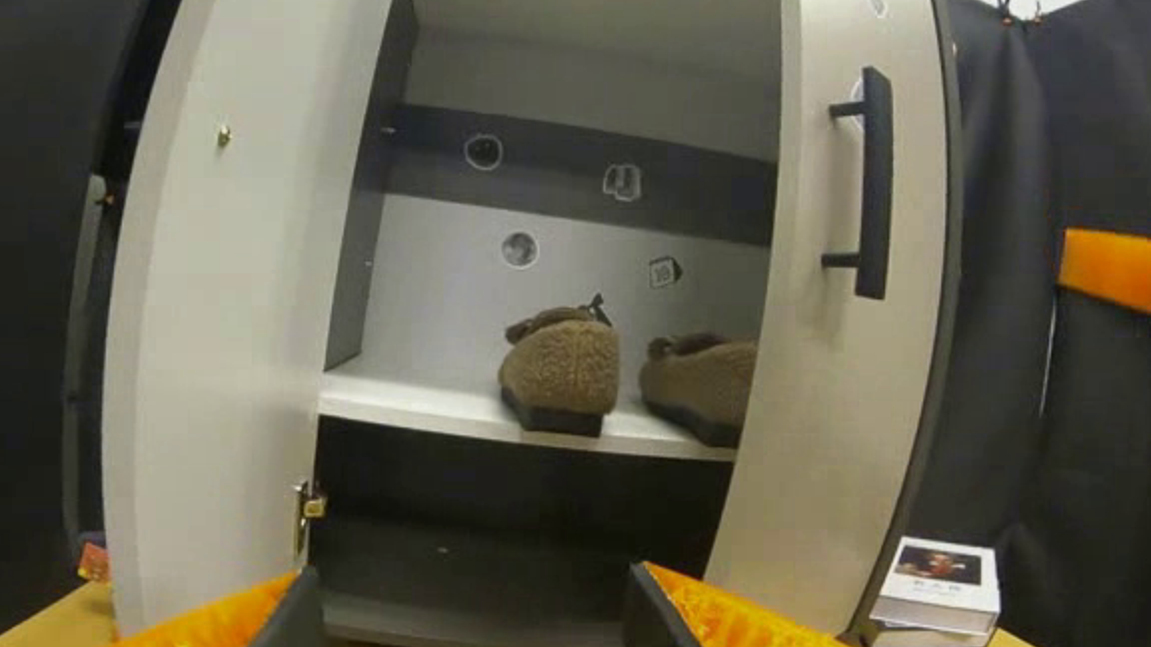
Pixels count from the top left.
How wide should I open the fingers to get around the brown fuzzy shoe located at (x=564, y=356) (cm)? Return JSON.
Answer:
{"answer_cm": 7.7}
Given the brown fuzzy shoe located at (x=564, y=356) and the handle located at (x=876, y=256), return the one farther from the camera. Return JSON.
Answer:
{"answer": "brown fuzzy shoe"}
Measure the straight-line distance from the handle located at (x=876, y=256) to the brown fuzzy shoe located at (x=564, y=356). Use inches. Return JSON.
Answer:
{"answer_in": 7.9}
